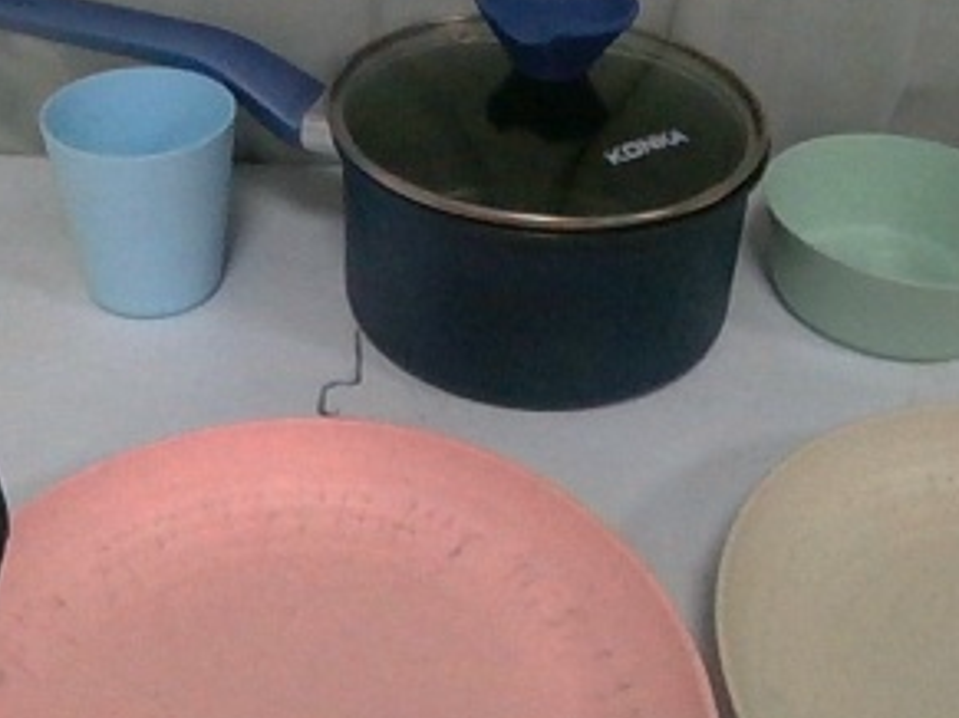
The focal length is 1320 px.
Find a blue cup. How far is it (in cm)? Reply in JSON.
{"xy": [133, 113], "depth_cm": 55.0}
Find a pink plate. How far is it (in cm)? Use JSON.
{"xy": [331, 680], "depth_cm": 39.1}
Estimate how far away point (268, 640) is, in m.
0.40
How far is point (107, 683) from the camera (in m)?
0.39
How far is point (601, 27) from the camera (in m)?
0.48
